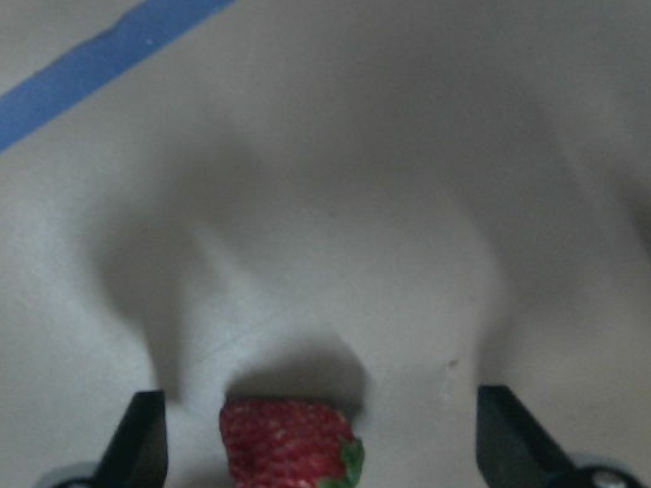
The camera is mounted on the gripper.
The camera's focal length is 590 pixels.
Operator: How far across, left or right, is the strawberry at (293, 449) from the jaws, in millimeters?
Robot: Left 8 millimeters
